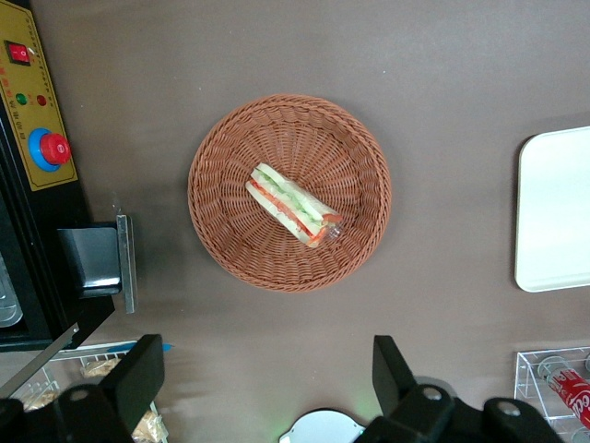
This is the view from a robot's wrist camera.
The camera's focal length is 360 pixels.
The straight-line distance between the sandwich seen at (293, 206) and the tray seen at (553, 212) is 41.6 centimetres.
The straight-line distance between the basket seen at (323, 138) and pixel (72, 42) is 38.2 centimetres.
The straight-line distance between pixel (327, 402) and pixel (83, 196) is 58.2 centimetres.
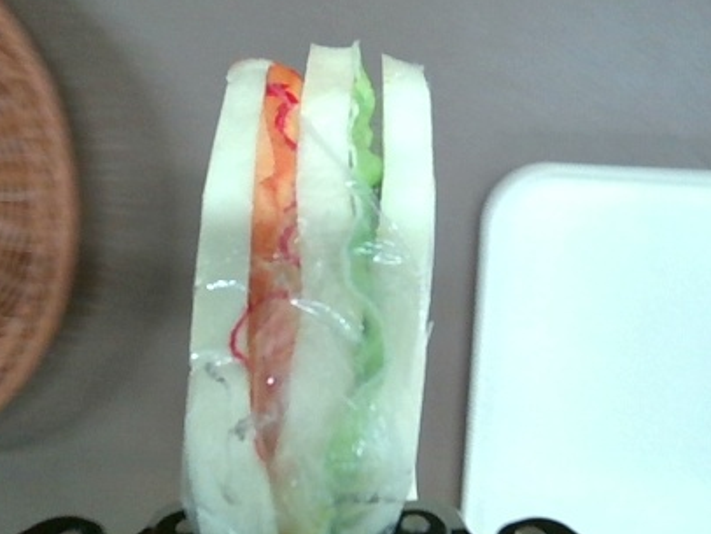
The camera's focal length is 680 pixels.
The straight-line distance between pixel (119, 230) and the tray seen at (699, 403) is 33.3 centimetres.
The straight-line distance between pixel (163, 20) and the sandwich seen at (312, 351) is 31.0 centimetres.
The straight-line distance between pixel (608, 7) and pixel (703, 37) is 5.0 centimetres.
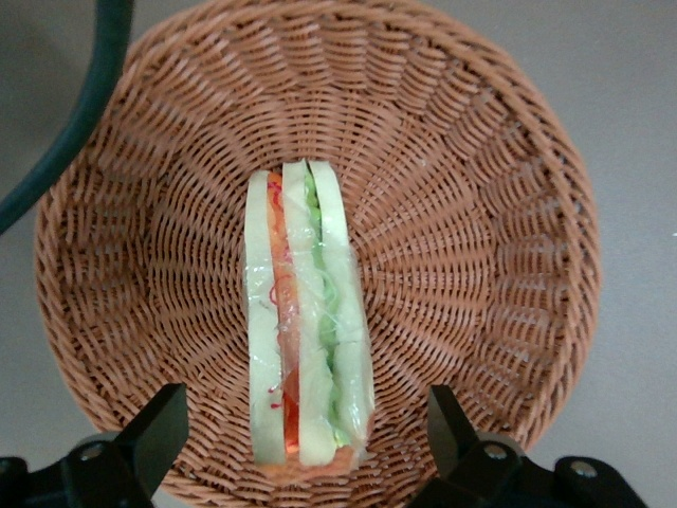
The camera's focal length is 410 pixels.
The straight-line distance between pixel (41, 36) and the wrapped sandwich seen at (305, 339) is 24.8 centimetres.
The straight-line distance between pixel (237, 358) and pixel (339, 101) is 17.0 centimetres.
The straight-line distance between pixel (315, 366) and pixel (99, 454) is 8.6 centimetres.
